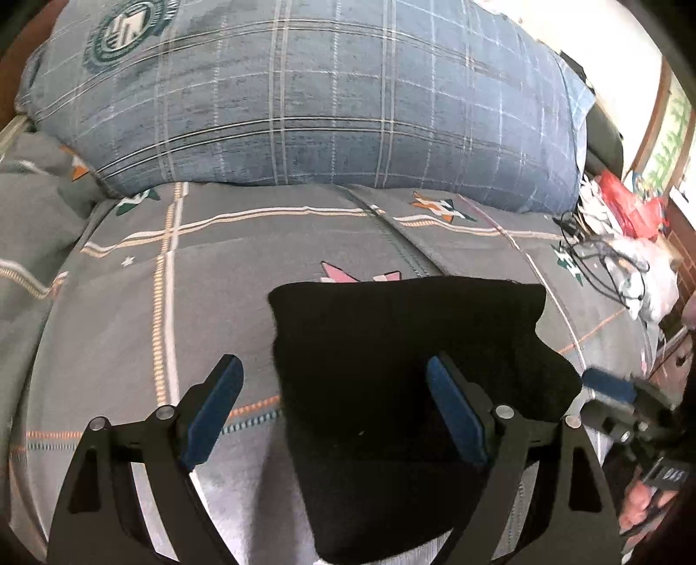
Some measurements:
1. Which is at a greater distance from the camera, pixel (400, 228) or pixel (231, 318)?
Pixel (400, 228).
2. Which is at a greater distance from the camera, pixel (274, 475) or pixel (222, 93)?
Pixel (222, 93).
3. Which is at a greater distance from the camera, pixel (138, 194) or pixel (523, 208)?
Pixel (523, 208).
4. What is the distance between the camera and pixel (159, 170)?
288mm.
5. I want to know how far pixel (138, 194) is from pixel (231, 318).
277mm.
